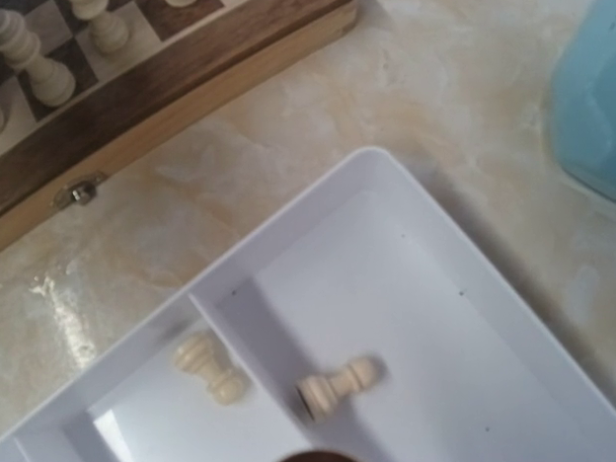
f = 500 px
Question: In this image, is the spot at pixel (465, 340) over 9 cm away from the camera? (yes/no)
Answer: Yes.

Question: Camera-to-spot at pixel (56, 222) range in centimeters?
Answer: 20.5

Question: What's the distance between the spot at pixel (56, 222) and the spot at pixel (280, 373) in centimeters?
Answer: 11.6

